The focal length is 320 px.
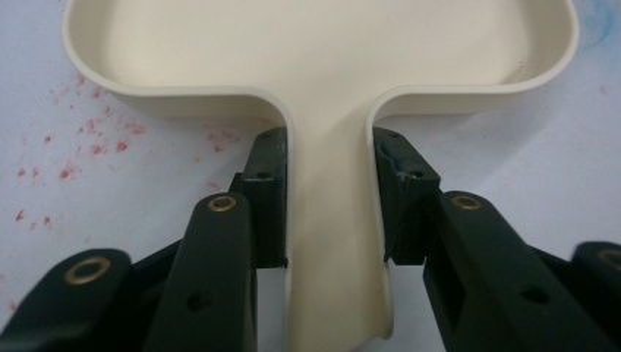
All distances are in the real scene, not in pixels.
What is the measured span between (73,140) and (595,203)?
21.1 cm

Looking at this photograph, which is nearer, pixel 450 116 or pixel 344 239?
pixel 344 239

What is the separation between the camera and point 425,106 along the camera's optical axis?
10.6cm

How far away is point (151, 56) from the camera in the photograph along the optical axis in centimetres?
11.4

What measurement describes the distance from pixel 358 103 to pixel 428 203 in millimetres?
49

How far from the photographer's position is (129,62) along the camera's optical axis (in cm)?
11.3

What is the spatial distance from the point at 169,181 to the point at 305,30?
0.259 feet

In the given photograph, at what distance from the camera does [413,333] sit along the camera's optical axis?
0.116 meters

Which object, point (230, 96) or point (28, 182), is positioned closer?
point (230, 96)

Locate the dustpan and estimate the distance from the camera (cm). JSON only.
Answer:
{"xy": [322, 66], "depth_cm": 11.4}

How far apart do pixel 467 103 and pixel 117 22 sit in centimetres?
12.8

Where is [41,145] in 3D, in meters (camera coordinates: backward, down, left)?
(-0.130, -0.013, 0.111)

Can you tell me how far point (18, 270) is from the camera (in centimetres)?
12.2

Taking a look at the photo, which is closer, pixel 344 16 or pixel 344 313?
pixel 344 313

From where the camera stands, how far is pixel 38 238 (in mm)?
124

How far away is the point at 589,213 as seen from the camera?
0.406ft

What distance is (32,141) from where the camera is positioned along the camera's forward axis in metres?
0.130

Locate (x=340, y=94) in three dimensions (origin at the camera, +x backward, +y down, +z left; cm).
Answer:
(-11.1, -2.9, -1.0)
